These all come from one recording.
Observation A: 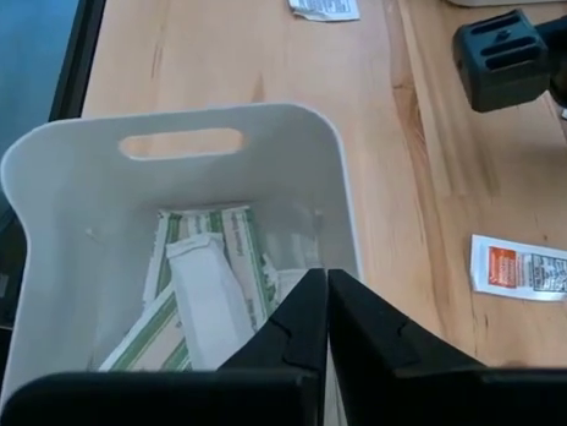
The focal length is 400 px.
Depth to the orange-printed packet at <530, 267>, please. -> approx. 0.212 meters
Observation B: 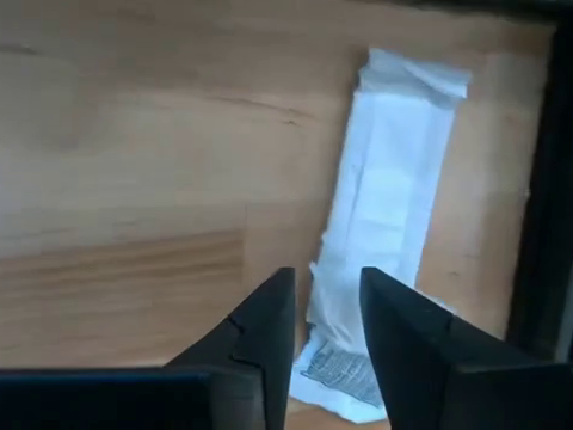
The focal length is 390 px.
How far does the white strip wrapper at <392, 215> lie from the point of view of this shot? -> approx. 0.124 meters
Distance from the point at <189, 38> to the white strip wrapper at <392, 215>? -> approx. 0.078 meters
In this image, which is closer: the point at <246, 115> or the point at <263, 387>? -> the point at <263, 387>
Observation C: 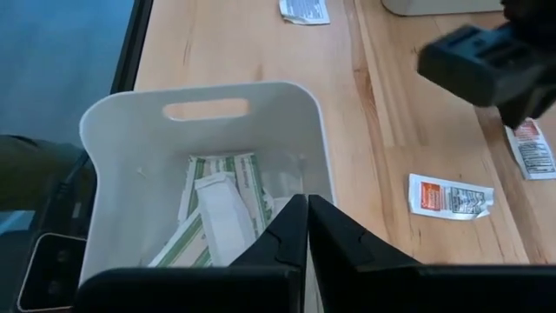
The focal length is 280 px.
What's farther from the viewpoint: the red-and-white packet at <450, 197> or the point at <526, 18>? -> the red-and-white packet at <450, 197>
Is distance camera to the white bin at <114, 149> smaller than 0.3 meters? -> yes
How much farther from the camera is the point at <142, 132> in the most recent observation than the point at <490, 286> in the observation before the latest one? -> 0.050 meters
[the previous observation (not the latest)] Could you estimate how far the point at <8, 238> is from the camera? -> approx. 0.092 meters
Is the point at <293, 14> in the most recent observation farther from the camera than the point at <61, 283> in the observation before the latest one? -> yes
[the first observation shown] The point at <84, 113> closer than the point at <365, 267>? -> no
